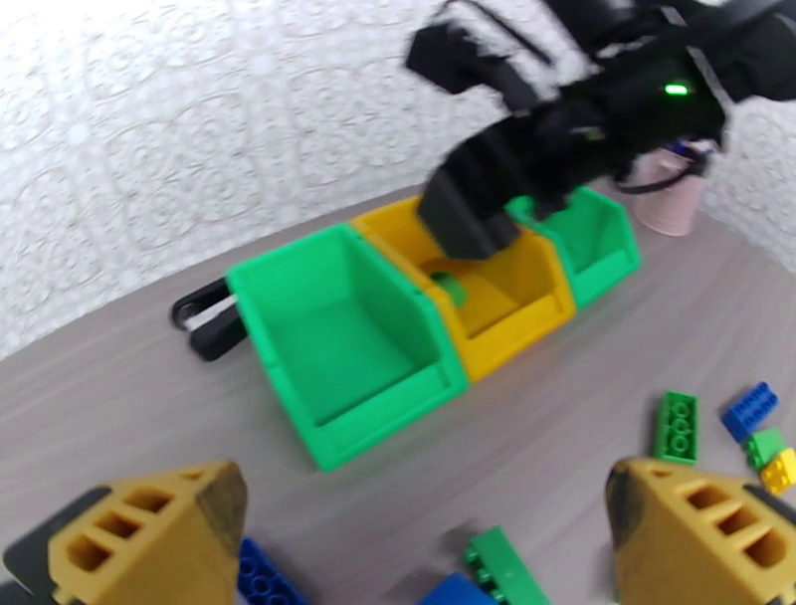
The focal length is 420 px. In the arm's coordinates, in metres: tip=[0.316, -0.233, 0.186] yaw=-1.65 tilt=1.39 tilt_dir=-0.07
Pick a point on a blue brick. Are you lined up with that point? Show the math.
Blue brick: at (454, 591)
Spot straight below the gripper: (425, 590)
Offset right in the image ~ 0.015 m
Offset up in the image ~ -0.001 m
Image right, in the arm's axes = (cos(yaw), sin(yaw)) = (cos(-1.65), sin(-1.65)) = (-0.079, -0.997)
Image up, in the arm's axes = (-sin(yaw), cos(yaw)) = (0.997, -0.079)
Move = offset right * image right + offset up * image up = 0.015 * (-0.079, -0.997) + (-0.001) * (0.997, -0.079) = (-0.002, -0.015) m
Target = tip + move = (0.316, -0.233) + (-0.002, -0.015) = (0.314, -0.248) m
Distance to move = sqrt((-0.002)**2 + (-0.015)**2) = 0.015 m
Lined up (within 0.02 m)? 0.015 < 0.02, so yes
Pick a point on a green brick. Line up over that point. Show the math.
Green brick: at (678, 410)
Spot straight below the gripper: (425, 590)
Offset right in the image ~ 0.206 m
Offset up in the image ~ 0.115 m
Image right, in the arm's axes = (cos(yaw), sin(yaw)) = (cos(-1.65), sin(-1.65)) = (-0.079, -0.997)
Image up, in the arm's axes = (-sin(yaw), cos(yaw)) = (0.997, -0.079)
Move = offset right * image right + offset up * image up = 0.206 * (-0.079, -0.997) + 0.115 * (0.997, -0.079) = (0.098, -0.214) m
Target = tip + move = (0.316, -0.233) + (0.098, -0.214) = (0.414, -0.447) m
Distance to move = sqrt(0.098**2 + (-0.214)**2) = 0.235 m
Lined up before moving (within 0.02 m)? 0.235 >= 0.02, so no
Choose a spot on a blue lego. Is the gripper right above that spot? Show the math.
Blue lego: at (744, 417)
Spot straight below the gripper: (425, 590)
Offset right in the image ~ 0.273 m
Offset up in the image ~ 0.090 m
Image right, in the arm's axes = (cos(yaw), sin(yaw)) = (cos(-1.65), sin(-1.65)) = (-0.079, -0.997)
Image up, in the arm's axes = (-sin(yaw), cos(yaw)) = (0.997, -0.079)
Move = offset right * image right + offset up * image up = 0.273 * (-0.079, -0.997) + 0.090 * (0.997, -0.079) = (0.068, -0.279) m
Target = tip + move = (0.316, -0.233) + (0.068, -0.279) = (0.384, -0.512) m
Distance to move = sqrt(0.068**2 + (-0.279)**2) = 0.287 m
Lined up (within 0.02 m)? 0.287 >= 0.02, so no
